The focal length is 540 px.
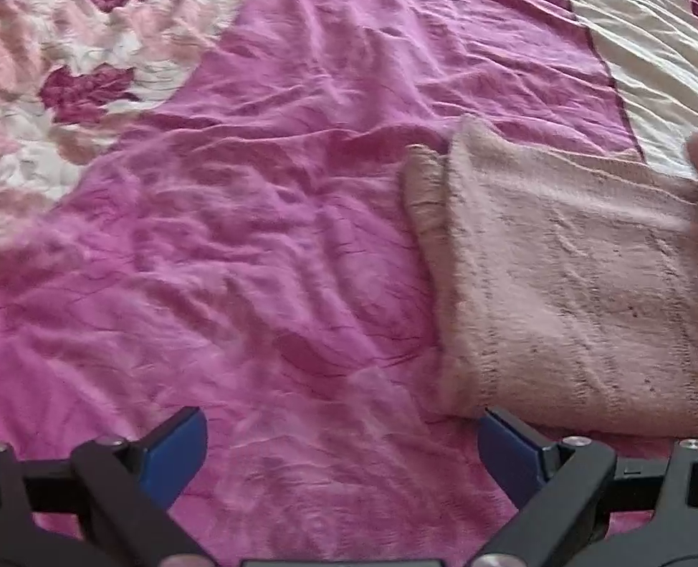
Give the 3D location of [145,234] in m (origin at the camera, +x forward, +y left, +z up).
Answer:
(0.297, 0.119, 0.029)

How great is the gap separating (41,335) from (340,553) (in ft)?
0.573

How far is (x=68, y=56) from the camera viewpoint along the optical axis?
16.23 inches

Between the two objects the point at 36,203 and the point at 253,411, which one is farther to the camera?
the point at 36,203

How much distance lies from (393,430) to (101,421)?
0.127m

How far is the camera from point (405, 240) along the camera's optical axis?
30.3 cm

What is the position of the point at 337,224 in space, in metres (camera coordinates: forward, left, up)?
(0.309, 0.007, 0.035)

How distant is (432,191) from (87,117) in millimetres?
277

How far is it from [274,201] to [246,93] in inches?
5.80

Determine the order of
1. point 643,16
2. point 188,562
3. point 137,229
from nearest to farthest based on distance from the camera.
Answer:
point 188,562, point 137,229, point 643,16

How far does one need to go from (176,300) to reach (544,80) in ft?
1.340

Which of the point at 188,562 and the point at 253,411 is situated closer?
the point at 188,562

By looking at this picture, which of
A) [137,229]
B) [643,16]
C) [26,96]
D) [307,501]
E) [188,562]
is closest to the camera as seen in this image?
[188,562]

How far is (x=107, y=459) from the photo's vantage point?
0.284ft

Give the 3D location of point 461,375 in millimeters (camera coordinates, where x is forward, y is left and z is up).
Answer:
(214, -46, -38)

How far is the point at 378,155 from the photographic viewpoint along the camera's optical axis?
0.356m

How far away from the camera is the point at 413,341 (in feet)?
0.834

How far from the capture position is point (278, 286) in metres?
0.275

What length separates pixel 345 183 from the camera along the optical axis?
337 millimetres

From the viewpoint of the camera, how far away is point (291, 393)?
23.4 cm

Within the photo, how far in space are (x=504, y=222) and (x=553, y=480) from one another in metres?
0.241

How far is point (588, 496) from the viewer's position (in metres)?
0.076

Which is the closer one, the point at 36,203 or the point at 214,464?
the point at 214,464
